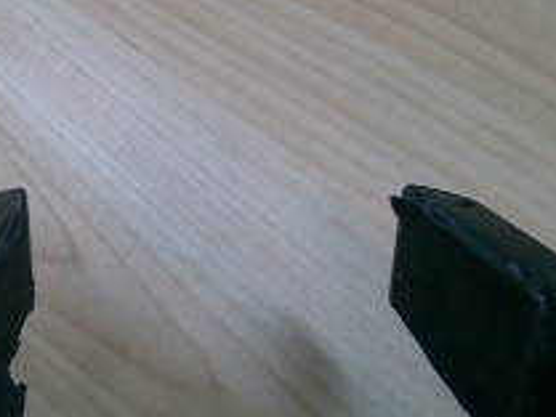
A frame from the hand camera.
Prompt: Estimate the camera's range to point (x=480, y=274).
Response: 8.1 cm.

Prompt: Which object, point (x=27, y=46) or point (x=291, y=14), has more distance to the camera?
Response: Point (x=291, y=14).

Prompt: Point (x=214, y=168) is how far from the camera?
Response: 14.2 cm.

